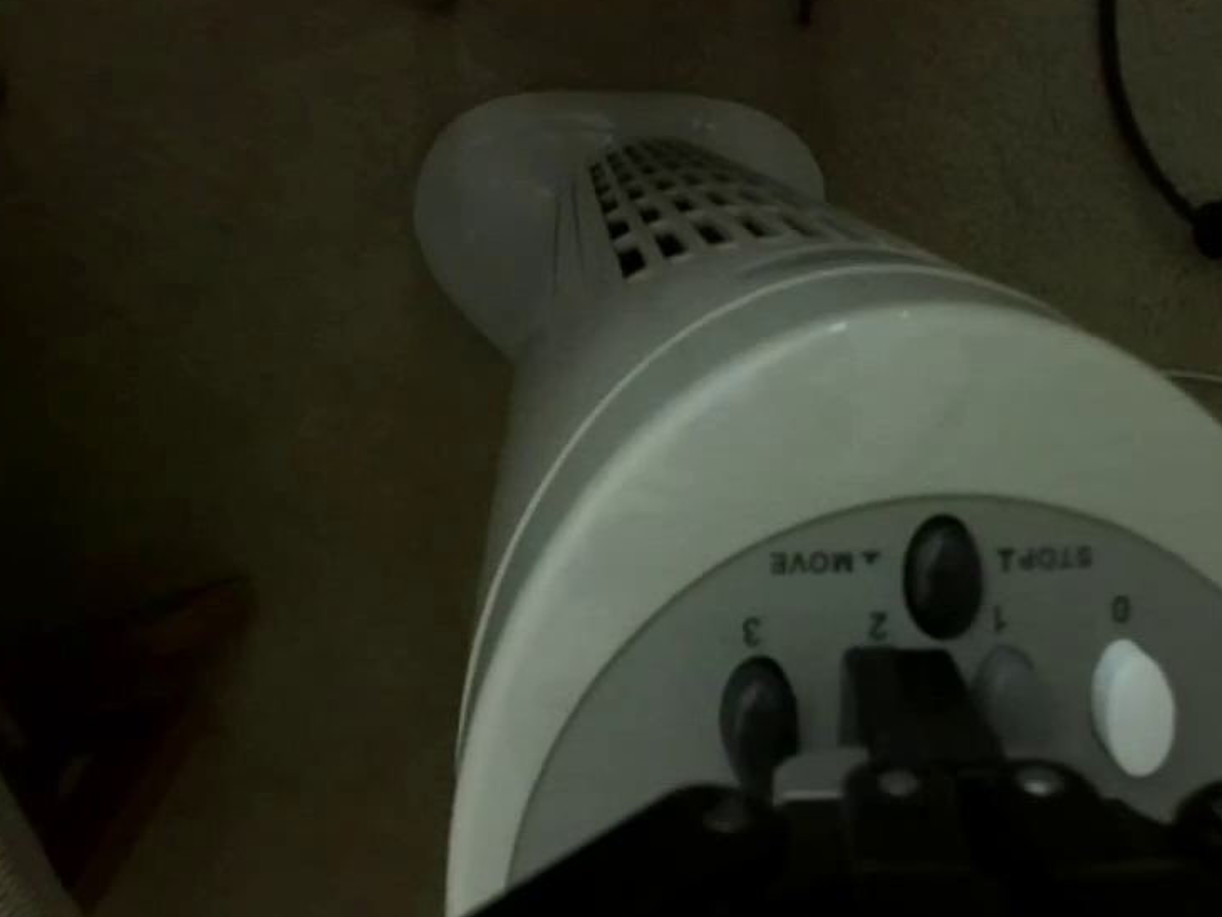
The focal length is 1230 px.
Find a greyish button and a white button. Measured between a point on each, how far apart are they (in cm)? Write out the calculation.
Greyish button: at (1009, 693), depth ~ 16.9 cm
White button: at (1133, 708), depth ~ 17.2 cm
Offset across the image ~ 1.9 cm
Depth offset = 17.2 - 16.9 = 0.3 cm
Distance = sqrt(offset across the image**2 + depth offset**2) = sqrt(1.9**2 + 0.3**2) = 1.9 cm
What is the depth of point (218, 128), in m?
0.810
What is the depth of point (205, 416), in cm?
88.7
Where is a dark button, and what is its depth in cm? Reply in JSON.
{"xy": [760, 718], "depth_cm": 16.6}
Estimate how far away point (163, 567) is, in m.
0.934
